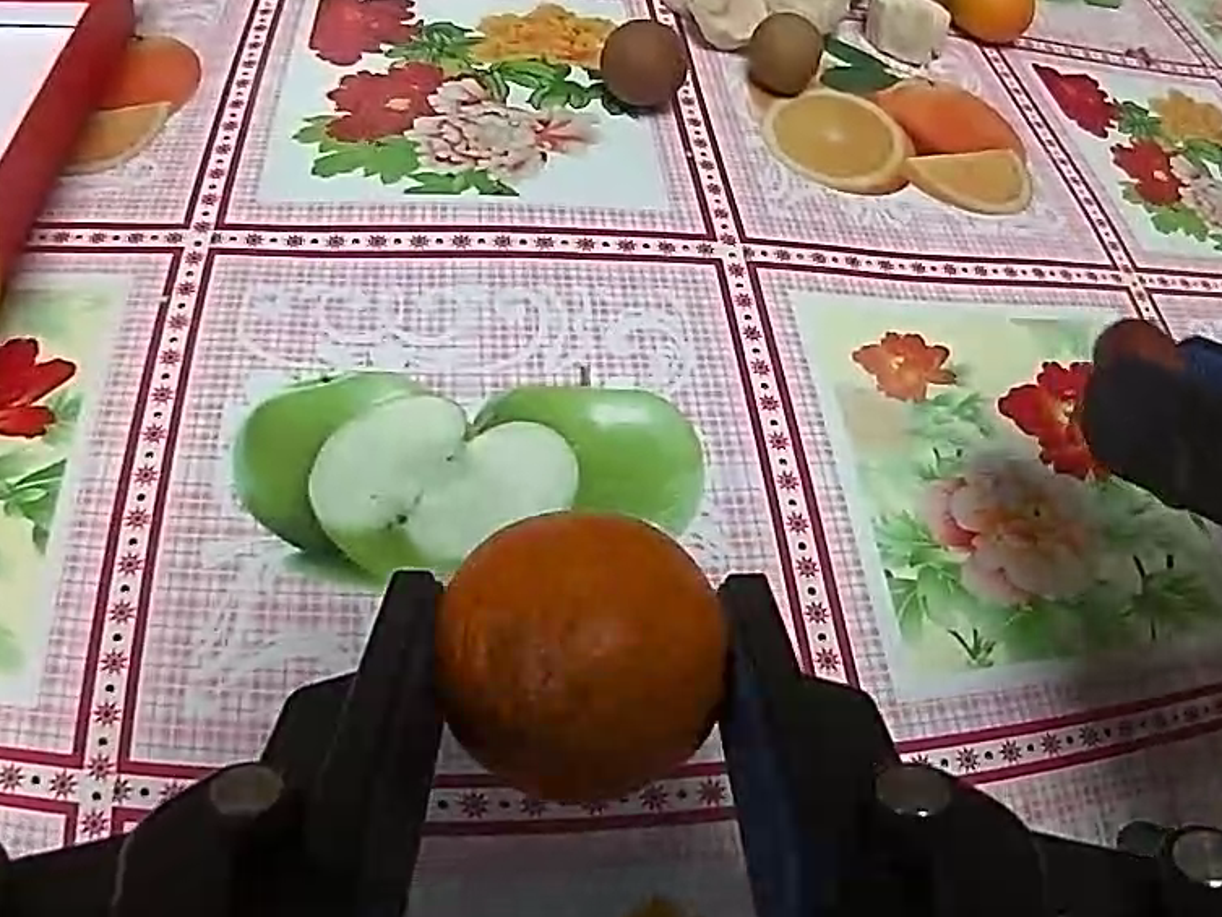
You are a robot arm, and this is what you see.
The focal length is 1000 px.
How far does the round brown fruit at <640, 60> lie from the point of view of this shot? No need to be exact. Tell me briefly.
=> From the viewpoint of this photo, the round brown fruit at <640, 60> is 10 inches away.
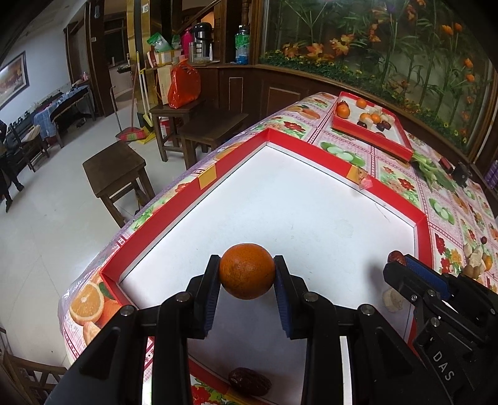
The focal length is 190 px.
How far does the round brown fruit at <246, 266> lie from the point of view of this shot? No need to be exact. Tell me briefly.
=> From the viewpoint of this photo, the round brown fruit at <246, 266> is 4 inches away.
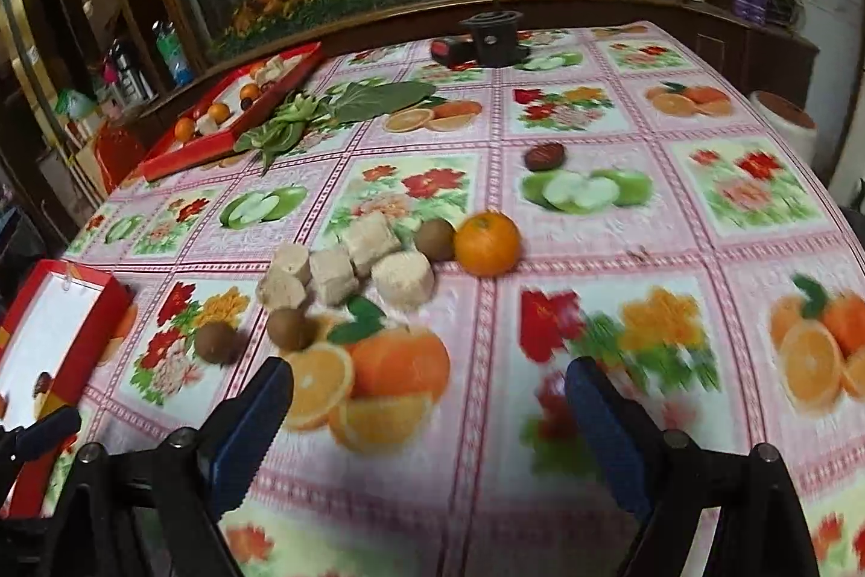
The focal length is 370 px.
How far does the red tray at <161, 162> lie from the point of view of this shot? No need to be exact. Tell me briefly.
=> From the viewpoint of this photo, the red tray at <161, 162> is 15 inches away.
